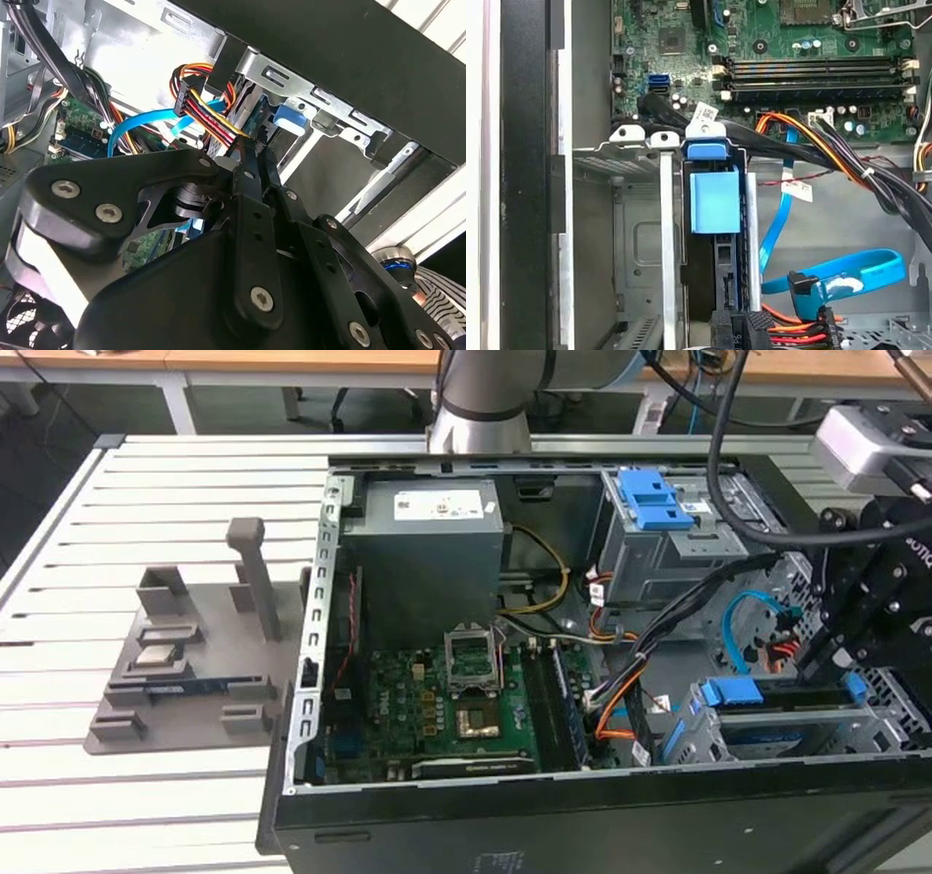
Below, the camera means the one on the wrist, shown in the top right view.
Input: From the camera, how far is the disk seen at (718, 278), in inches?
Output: about 6.7 inches
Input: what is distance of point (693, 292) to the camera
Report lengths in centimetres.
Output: about 17.1 centimetres
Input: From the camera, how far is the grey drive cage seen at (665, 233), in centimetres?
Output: about 17.1 centimetres
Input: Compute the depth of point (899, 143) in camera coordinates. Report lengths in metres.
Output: about 0.312 metres
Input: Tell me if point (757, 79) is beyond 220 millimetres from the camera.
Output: yep
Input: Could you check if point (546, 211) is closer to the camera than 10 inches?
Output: yep
